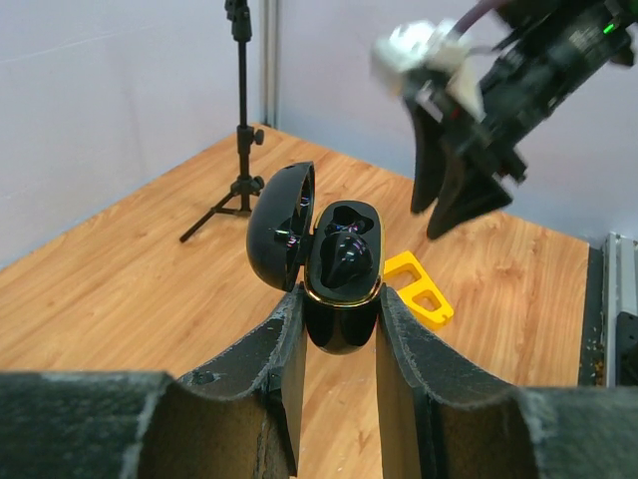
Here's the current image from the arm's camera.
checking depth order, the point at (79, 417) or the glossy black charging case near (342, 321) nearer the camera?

the point at (79, 417)

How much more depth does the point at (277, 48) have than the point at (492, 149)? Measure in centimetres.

57.7 centimetres

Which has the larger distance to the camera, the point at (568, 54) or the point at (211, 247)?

the point at (211, 247)

